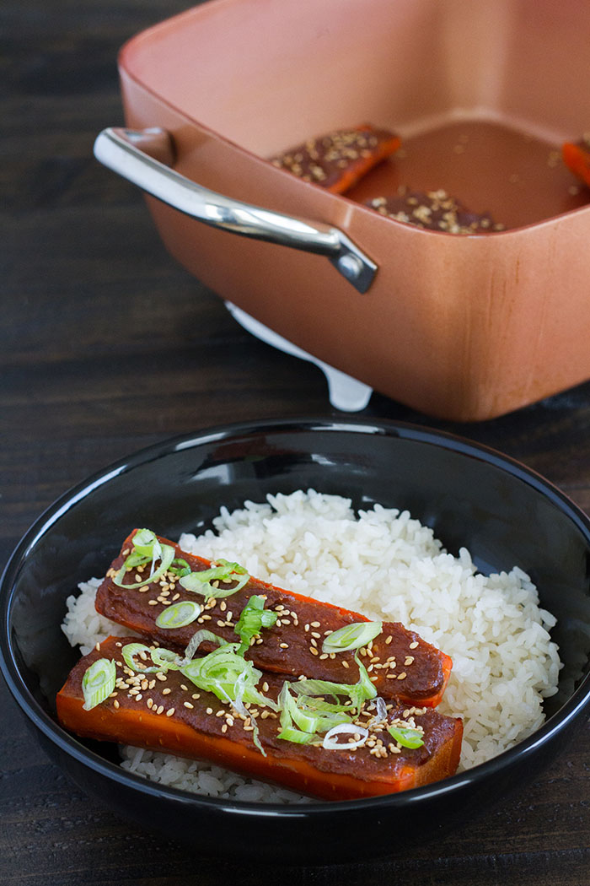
the white rice z-depth: 0.498 m
camera-to-spot at x=231, y=487 distance: 0.542 m
farther target (the red glazed carrot near x=237, y=743, the stainless steel handle): the stainless steel handle
depth at the spot at x=87, y=721: 0.443 m
the white rice near x=374, y=589 → the spot at x=521, y=490 length: 0.061 m
the spot at x=418, y=681 observed depth: 0.445 m
